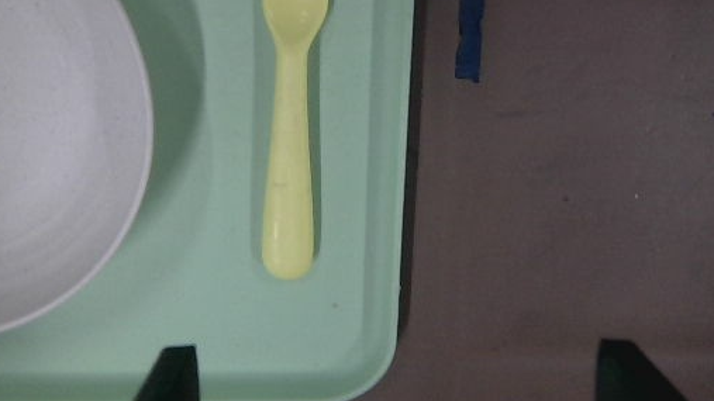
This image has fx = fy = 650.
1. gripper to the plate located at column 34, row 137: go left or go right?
Left, as far as I can tell.
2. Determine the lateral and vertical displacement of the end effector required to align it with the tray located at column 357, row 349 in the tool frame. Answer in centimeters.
It's 1 cm to the left and 6 cm down in the gripper's frame.
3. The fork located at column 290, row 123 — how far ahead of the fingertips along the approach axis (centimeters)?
Around 11 cm forward.
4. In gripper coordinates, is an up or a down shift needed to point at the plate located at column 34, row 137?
It's up in the gripper's frame.
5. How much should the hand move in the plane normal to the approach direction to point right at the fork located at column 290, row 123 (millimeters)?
The sideways and vertical offset from the gripper's axis to the fork located at column 290, row 123 is 35 mm to the left and 47 mm up.
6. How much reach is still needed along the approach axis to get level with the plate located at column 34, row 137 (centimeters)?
11 cm ahead.
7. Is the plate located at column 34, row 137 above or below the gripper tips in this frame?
The plate located at column 34, row 137 appears above the gripper tips in the frame.
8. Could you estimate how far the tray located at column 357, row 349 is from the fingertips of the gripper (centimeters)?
It measures 15 cm.
